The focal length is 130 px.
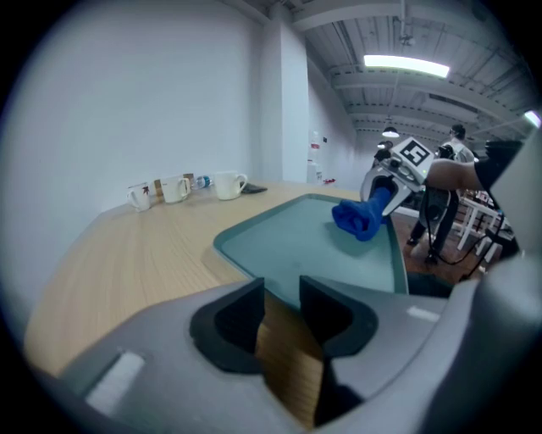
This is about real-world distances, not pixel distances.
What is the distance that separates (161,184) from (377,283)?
61.8cm

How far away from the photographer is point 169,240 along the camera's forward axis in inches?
7.49

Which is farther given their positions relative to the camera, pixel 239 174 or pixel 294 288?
pixel 239 174

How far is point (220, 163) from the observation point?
895mm

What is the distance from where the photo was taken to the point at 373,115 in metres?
2.68

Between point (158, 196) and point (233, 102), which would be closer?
point (158, 196)

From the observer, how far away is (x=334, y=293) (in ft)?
0.24

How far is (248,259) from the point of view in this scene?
0.515 ft

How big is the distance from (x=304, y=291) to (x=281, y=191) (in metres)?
0.44

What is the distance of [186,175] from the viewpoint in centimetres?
65.1

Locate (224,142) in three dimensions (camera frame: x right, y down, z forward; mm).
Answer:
(-387, -559, 866)

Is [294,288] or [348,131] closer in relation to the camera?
[294,288]

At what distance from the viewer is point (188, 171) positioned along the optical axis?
0.73 m

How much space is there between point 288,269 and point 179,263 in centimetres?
14.5

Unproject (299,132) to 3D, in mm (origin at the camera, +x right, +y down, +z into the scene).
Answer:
(239, -819, 1120)

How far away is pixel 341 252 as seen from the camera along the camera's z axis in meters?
0.16

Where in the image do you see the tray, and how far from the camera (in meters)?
[297,246], 0.182 meters

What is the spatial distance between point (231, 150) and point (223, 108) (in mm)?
340
